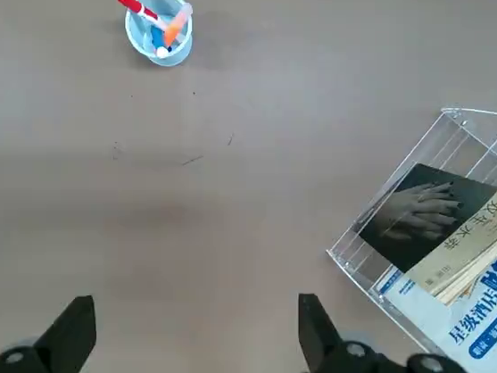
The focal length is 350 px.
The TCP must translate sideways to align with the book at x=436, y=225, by thirty-one centimetres right.
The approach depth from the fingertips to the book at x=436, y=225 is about thirty-two centimetres.
